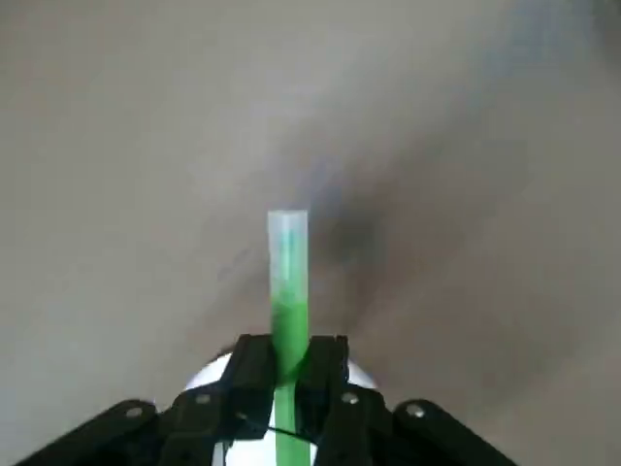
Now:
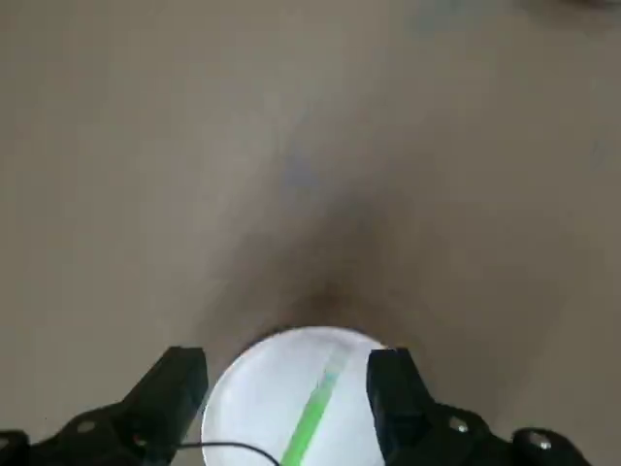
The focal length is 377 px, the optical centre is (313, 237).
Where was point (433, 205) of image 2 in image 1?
[451, 254]
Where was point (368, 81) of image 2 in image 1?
[414, 110]
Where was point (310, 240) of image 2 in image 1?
[317, 262]
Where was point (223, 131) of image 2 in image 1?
[251, 134]
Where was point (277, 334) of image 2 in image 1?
hidden
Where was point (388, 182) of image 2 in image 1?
[410, 221]
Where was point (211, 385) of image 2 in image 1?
[194, 374]
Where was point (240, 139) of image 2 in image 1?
[266, 146]
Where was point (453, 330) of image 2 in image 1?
[440, 378]
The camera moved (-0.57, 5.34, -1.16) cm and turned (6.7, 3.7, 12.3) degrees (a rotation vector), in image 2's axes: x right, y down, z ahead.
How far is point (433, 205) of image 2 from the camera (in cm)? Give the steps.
Match in image 1: (451, 254)
Lens distortion: small
Without the rotation = (451, 254) rotated by (-6.7, -3.7, -12.3) degrees = (430, 270)
Parallax in y = 270 − 205 = 65 px
Pixels from centre = 270 − 237 = 33 px
Depth = (focal length × move down − pixels from centre × move ahead) ÷ parallax = (377 × 5.34 − 33 × (-1.16)) ÷ 65 = (2013.18 − (-38.28)) ÷ 65 = 2051.46 ÷ 65 = 31.6 cm
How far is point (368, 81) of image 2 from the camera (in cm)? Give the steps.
Match in image 1: (414, 110)
Lens distortion: small
Without the rotation = (414, 110) rotated by (-6.7, -3.7, -12.3) degrees = (362, 143)
Parallax in y = 143 − 81 = 62 px
Pixels from centre = 143 − 237 = -94 px
Depth = (focal length × move down − pixels from centre × move ahead) ÷ parallax = (377 × 5.34 − (-94) × (-1.16)) ÷ 62 = (2013.18 − 109.04) ÷ 62 = 1904.14 ÷ 62 = 30.7 cm
